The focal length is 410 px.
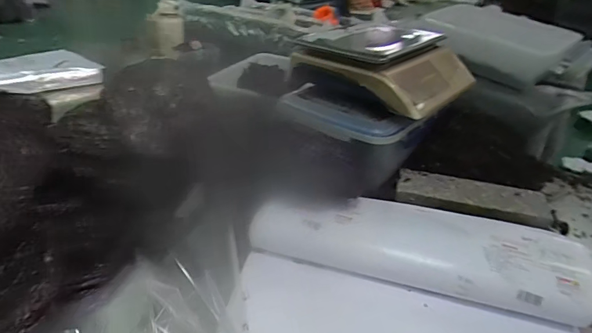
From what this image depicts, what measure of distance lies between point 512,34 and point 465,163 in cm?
54.2

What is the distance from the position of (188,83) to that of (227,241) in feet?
1.07

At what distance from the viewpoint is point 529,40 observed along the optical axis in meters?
1.16

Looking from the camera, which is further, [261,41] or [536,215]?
[261,41]

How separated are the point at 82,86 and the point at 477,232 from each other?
128.1 cm

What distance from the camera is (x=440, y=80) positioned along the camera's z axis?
90.4 centimetres

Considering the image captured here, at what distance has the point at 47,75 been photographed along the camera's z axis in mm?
1286

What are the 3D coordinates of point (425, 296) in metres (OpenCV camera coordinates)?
(0.197, 0.198, 0.622)

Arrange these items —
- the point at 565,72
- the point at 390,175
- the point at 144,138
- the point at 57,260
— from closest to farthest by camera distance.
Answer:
the point at 57,260 < the point at 144,138 < the point at 390,175 < the point at 565,72

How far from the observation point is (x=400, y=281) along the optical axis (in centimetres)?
64.2

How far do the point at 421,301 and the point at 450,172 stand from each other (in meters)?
0.39

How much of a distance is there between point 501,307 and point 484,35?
3.316 feet

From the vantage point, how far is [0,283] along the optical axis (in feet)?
1.68

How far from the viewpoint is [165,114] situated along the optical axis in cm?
77.4

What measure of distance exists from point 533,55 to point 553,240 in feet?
2.14

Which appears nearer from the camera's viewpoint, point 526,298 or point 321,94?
point 526,298

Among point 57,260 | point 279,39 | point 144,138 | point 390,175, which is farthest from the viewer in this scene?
point 279,39

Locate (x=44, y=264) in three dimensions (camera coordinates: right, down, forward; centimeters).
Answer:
(-32.2, 12.6, 52.4)

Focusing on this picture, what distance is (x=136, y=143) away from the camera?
74.7cm

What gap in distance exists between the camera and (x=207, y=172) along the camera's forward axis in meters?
0.73

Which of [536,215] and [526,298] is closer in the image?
[526,298]

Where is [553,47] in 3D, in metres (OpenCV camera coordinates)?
(0.674, -0.312, 1.068)

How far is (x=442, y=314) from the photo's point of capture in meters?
0.59
